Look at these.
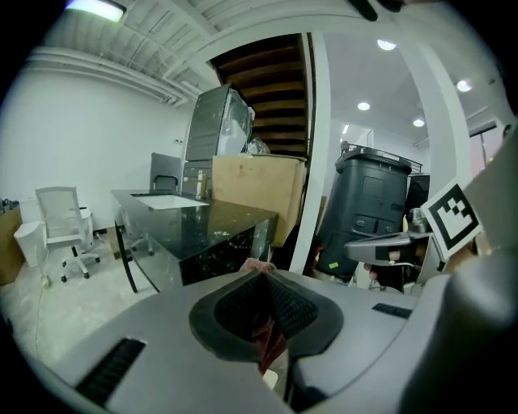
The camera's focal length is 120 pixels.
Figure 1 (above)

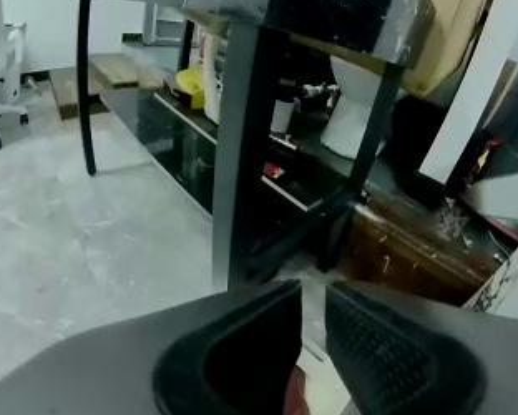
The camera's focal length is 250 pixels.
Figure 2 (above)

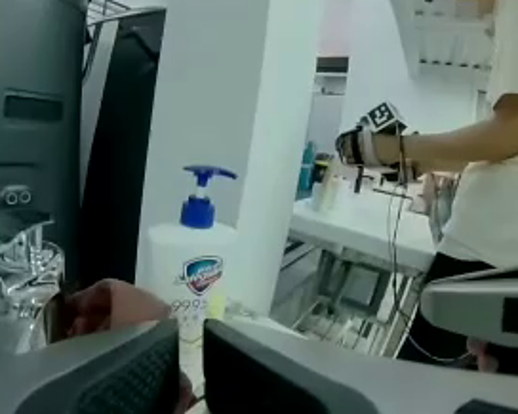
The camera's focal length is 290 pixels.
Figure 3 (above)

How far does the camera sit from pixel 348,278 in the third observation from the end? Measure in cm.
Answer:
73.0 centimeters.
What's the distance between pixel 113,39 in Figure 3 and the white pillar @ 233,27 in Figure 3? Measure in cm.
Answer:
About 53.3 centimeters, straight-line.
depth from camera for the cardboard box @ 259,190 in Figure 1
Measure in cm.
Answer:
About 61.1 centimeters from the camera.
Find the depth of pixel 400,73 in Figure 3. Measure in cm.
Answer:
Looks like 443.4 centimeters.
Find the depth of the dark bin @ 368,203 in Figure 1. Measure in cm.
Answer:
64.6 centimeters from the camera.
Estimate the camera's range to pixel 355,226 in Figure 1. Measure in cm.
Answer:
Somewhere near 69.0 centimeters.
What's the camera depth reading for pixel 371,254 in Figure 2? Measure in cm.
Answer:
Somewhere near 75.8 centimeters.
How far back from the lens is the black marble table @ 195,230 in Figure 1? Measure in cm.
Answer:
Around 24.0 centimeters.
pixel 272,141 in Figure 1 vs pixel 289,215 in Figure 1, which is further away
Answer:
Pixel 272,141 in Figure 1 is deeper.
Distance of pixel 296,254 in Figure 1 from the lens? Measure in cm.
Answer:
Roughly 79.5 centimeters from the viewpoint.
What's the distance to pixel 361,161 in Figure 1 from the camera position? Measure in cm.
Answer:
64.2 centimeters, roughly.
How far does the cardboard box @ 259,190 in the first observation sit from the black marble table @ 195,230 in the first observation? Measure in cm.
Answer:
They're about 41.8 centimeters apart.
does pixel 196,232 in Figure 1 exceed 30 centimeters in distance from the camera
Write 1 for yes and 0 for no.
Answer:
0
